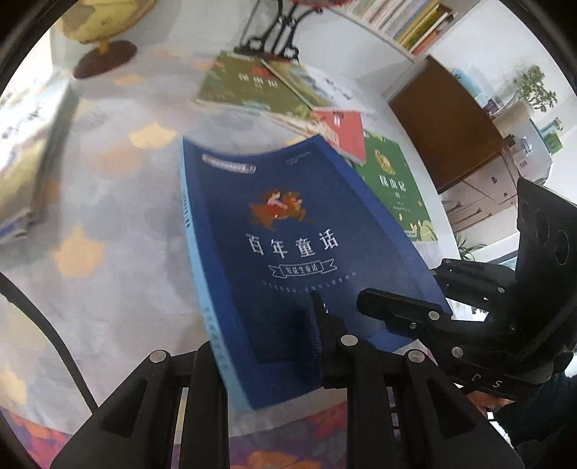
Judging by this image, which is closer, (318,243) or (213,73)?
(318,243)

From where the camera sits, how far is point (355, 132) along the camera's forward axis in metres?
0.331

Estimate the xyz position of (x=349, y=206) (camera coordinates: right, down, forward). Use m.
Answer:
(0.055, -0.029, 0.187)

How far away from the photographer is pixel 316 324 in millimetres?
94

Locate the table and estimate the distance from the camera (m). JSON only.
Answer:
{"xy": [119, 224], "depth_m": 0.153}

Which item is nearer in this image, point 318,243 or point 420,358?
point 420,358

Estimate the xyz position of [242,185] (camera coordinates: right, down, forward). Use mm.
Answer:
(-40, -50, 195)

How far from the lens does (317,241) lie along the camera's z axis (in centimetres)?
17.4

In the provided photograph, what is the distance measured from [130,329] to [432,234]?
44.8 centimetres

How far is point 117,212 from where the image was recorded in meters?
0.154

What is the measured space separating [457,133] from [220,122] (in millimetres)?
577

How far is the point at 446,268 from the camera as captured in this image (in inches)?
6.24

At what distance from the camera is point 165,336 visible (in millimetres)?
142

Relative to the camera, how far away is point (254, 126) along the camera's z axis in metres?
0.252

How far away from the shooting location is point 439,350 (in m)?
0.089

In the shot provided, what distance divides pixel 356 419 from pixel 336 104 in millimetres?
434

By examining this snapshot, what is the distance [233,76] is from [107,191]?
10.26 inches

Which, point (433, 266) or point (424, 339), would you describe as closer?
point (424, 339)
